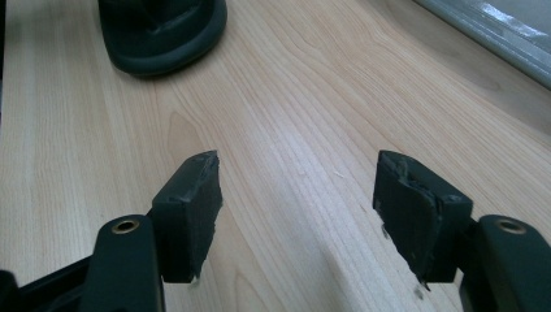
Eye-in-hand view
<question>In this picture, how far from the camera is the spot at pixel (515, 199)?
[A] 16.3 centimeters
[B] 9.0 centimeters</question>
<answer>A</answer>
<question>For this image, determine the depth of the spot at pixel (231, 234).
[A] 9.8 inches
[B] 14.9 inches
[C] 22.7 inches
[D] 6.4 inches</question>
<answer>D</answer>
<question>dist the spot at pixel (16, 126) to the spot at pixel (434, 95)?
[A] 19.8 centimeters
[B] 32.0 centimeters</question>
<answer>B</answer>
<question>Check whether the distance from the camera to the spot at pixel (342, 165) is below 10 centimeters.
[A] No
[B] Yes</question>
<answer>A</answer>
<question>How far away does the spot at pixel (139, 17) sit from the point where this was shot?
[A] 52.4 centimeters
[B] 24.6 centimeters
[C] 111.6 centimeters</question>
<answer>B</answer>
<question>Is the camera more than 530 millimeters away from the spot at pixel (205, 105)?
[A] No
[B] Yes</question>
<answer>A</answer>
